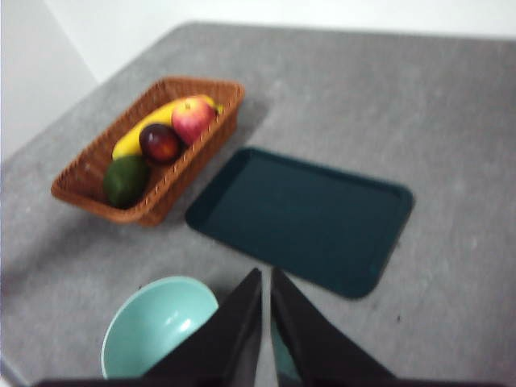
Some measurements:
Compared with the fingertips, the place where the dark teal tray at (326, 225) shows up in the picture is higher.
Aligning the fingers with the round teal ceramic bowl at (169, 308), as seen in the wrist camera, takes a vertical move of 18.7cm down.
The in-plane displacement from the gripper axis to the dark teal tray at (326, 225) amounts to 7.6cm right and 12.7cm down.
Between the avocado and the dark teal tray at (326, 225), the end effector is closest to the dark teal tray.
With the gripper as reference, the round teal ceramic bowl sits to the left.
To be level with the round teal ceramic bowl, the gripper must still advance 21.7cm.
